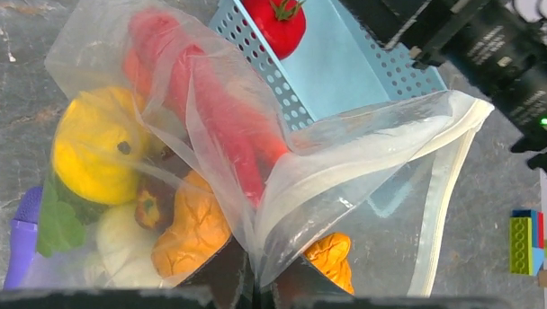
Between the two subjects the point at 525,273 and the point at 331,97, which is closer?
the point at 331,97

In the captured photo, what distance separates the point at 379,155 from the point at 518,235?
2.265ft

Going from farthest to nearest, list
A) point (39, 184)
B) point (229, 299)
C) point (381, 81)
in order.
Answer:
point (381, 81) → point (39, 184) → point (229, 299)

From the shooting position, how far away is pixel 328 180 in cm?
10.1

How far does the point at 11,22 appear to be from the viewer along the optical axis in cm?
34.5

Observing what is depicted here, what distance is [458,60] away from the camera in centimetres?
32.3

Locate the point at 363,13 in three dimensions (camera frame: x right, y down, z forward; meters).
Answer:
(0.073, -0.115, 0.324)

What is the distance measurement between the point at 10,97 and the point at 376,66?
44.0 cm

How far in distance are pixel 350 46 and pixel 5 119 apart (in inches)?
16.54

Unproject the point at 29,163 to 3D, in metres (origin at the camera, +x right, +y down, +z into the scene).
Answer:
(-0.214, 0.008, 0.332)

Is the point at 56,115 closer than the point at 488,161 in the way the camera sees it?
Yes

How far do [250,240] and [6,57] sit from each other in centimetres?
34.3

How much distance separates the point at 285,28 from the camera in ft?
1.37

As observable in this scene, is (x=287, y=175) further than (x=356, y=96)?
No

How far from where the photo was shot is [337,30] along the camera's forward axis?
21.33 inches

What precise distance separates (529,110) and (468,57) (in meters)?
0.06

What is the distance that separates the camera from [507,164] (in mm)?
706

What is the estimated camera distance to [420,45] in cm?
32.5

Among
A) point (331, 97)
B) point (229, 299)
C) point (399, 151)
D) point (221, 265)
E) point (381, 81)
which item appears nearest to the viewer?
point (229, 299)

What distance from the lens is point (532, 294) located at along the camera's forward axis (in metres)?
0.68

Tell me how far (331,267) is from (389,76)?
41.4 centimetres

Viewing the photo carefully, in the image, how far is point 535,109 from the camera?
295 millimetres

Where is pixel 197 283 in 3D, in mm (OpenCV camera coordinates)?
(-16, 28, 81)
